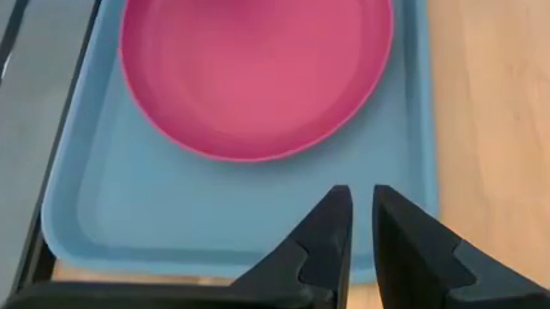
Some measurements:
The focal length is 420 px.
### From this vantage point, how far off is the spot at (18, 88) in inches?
65.5 in

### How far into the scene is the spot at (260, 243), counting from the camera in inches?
13.6 in

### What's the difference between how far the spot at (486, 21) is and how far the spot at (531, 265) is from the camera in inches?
2.9 in

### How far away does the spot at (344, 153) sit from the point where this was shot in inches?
14.2 in

